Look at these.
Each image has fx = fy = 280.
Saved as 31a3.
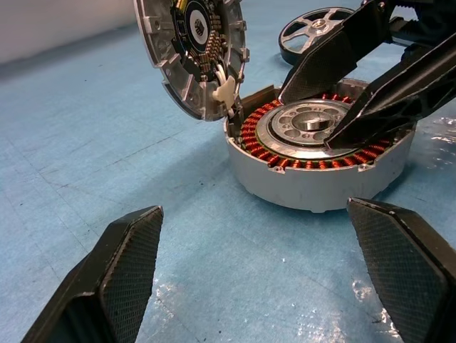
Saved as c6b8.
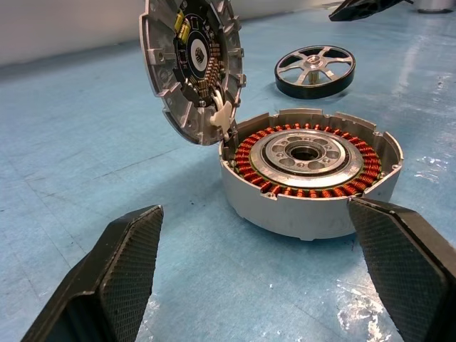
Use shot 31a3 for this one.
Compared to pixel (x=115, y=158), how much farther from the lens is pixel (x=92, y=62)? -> It's 6.7in farther away.
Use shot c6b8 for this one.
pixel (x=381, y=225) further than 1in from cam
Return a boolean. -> true
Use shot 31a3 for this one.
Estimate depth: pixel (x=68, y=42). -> 17.7in or so.
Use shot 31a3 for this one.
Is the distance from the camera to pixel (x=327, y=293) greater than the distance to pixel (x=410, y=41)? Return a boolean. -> false
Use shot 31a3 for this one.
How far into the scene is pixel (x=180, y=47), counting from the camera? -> Approximately 4.8in.
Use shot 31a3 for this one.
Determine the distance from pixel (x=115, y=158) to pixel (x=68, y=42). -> About 14.7in, straight-line.
